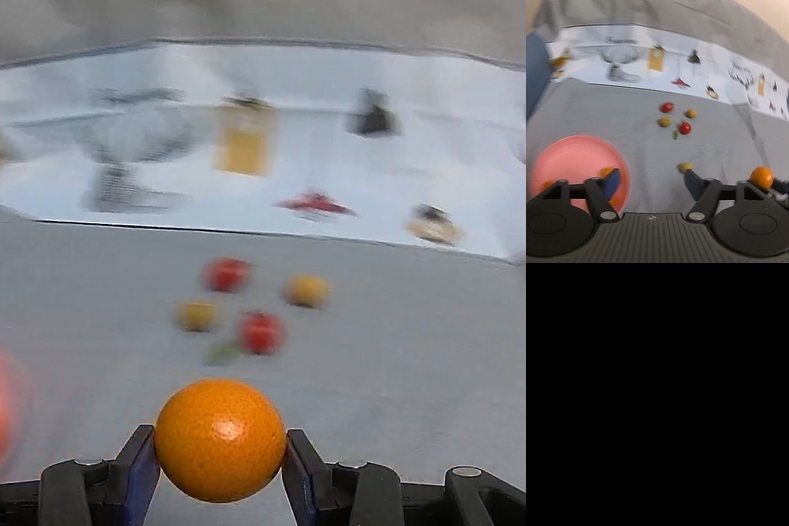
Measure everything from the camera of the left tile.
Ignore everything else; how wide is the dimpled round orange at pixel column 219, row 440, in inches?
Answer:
Around 1.3 in, I'd say.
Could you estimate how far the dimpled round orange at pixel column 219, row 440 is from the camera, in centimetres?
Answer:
Close to 12.3 cm.
